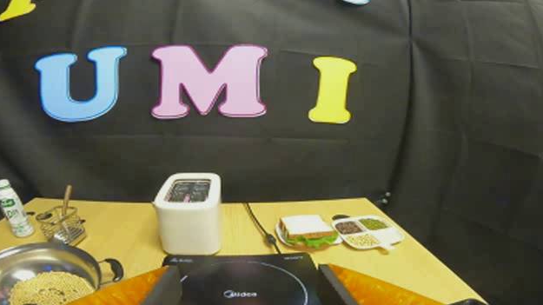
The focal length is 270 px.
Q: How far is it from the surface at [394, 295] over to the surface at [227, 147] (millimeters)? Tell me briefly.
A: It's about 831 millimeters.
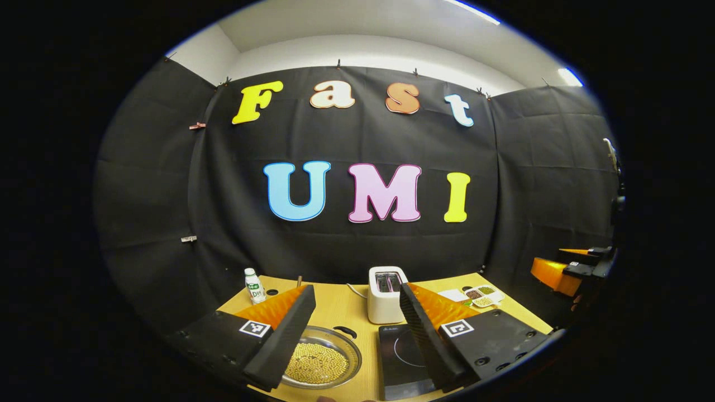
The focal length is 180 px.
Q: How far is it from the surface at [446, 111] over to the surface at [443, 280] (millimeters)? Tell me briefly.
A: It's about 1027 millimeters.
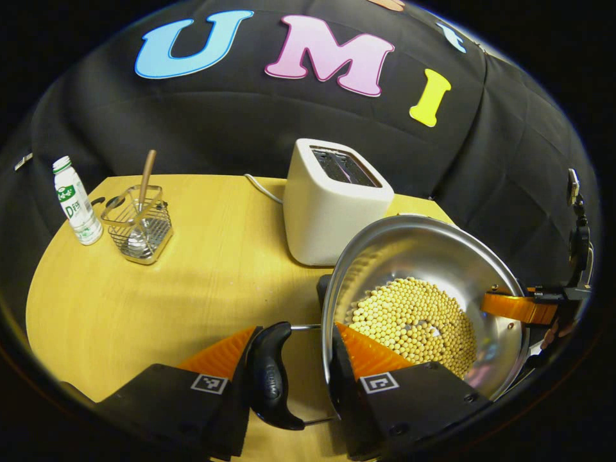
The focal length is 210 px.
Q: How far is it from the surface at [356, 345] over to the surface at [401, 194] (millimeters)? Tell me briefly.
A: It's about 851 millimeters.
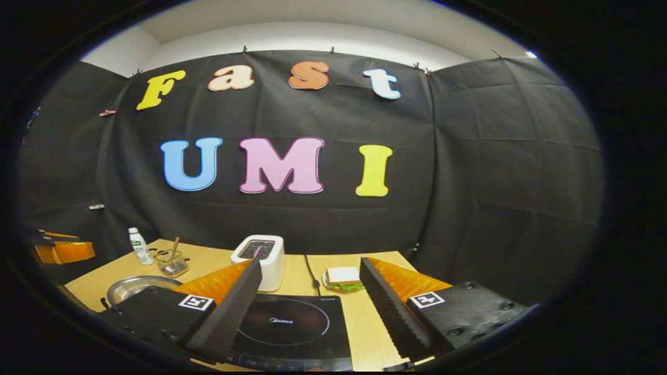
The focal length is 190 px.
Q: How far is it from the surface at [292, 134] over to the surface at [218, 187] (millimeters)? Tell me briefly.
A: It's about 442 millimeters.
